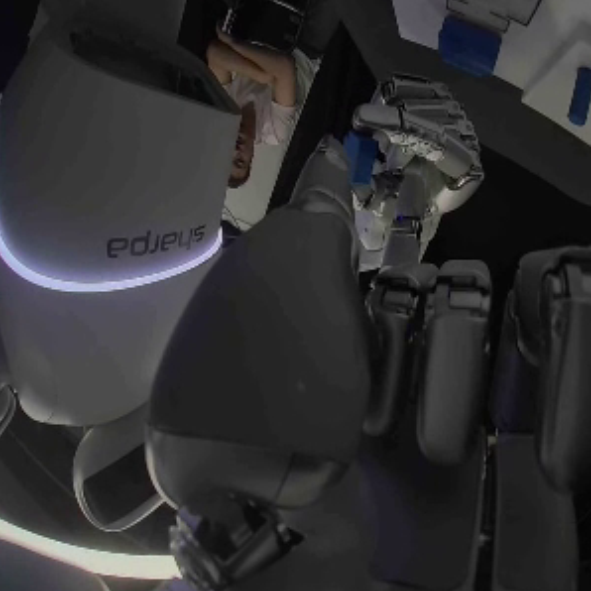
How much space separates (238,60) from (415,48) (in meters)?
0.81

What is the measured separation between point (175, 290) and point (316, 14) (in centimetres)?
97.9

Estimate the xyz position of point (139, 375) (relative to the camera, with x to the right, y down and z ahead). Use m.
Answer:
(-0.172, 0.075, 0.272)

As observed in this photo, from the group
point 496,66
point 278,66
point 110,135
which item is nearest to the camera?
point 110,135

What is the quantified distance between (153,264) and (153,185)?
0.191ft

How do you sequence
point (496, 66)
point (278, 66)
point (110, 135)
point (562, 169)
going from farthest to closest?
point (278, 66) > point (562, 169) > point (496, 66) > point (110, 135)

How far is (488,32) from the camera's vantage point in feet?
0.45

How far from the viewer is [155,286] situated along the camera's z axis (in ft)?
0.77

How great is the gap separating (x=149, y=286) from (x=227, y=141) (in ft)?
0.43

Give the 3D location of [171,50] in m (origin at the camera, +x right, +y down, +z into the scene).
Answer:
(-0.147, -0.204, 0.228)

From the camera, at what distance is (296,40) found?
0.85m

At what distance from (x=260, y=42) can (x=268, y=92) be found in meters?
0.17

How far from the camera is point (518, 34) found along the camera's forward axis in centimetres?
12.3

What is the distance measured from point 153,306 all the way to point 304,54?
3.470 ft

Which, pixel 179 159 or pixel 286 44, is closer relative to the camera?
pixel 179 159

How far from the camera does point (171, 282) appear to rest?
251 mm

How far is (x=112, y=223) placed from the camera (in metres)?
0.18

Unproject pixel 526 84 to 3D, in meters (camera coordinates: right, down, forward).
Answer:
(0.244, -0.175, 0.173)

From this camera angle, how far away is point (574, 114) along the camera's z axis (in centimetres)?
10.4

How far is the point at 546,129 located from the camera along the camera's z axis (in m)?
0.23

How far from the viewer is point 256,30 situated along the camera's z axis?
0.84m

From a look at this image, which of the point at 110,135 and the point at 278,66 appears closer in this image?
the point at 110,135

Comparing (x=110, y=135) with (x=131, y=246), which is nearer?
(x=110, y=135)
